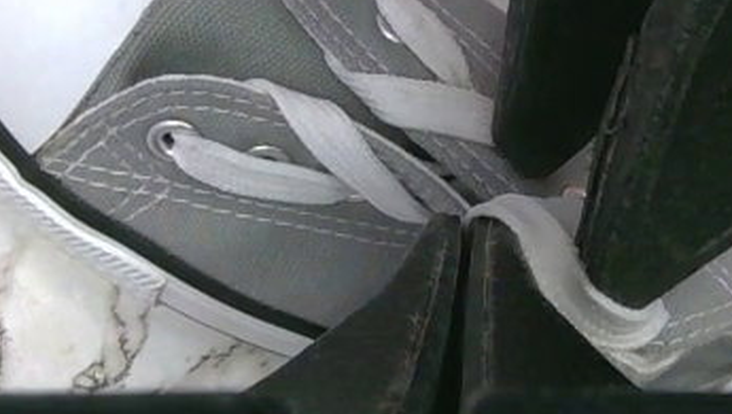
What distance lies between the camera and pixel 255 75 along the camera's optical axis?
16.9 cm

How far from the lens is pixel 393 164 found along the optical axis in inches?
6.45

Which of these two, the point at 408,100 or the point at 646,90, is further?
the point at 408,100

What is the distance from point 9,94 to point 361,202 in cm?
6.4

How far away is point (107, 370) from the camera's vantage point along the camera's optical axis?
0.667 ft

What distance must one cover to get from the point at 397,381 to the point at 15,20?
0.114m

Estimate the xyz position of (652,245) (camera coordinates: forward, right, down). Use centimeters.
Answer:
(12.4, 4.0, 0.5)

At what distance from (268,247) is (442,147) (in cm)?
4.0

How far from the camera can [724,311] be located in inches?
6.50

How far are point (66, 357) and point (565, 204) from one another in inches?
4.36

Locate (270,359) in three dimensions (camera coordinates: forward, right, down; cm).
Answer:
(21.0, -2.0, 3.3)

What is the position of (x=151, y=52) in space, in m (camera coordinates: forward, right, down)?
(0.165, -0.036, -0.027)

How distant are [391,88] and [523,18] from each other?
28mm

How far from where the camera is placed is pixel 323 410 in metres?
0.077

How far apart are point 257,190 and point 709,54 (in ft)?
0.292

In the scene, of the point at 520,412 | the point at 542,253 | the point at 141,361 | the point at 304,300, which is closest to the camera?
the point at 520,412

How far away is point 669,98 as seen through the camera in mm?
110

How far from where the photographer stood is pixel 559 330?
0.094 meters

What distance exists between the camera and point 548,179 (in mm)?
165

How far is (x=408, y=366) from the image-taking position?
0.286 ft

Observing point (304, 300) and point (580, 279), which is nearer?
point (580, 279)

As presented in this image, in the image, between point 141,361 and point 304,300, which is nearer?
point 304,300

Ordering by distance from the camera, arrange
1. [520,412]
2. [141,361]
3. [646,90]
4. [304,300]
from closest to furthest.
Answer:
[520,412] → [646,90] → [304,300] → [141,361]
